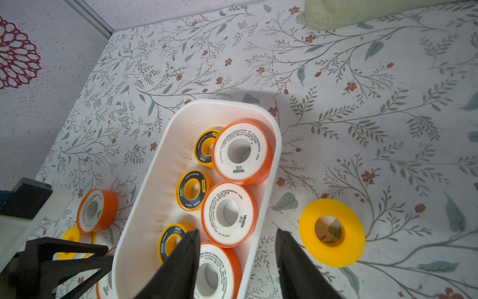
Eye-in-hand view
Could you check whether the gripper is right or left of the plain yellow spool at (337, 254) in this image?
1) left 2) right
1) left
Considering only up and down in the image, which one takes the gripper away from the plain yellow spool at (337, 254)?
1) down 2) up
2) up
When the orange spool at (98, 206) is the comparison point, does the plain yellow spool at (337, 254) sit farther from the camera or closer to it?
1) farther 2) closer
2) closer
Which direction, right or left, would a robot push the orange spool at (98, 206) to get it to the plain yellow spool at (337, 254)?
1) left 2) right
2) right
